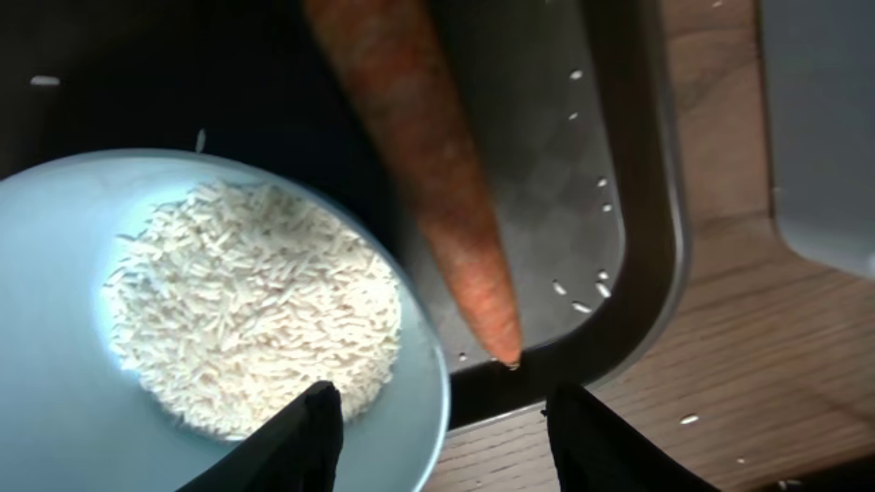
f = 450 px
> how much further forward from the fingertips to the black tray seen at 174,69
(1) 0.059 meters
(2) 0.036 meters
(1) 0.059 meters
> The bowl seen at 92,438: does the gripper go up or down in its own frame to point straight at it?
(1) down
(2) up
(1) down
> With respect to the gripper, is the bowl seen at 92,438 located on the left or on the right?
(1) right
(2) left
(2) left
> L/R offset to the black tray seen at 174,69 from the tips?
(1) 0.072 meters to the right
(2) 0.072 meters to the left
(2) 0.072 meters to the left
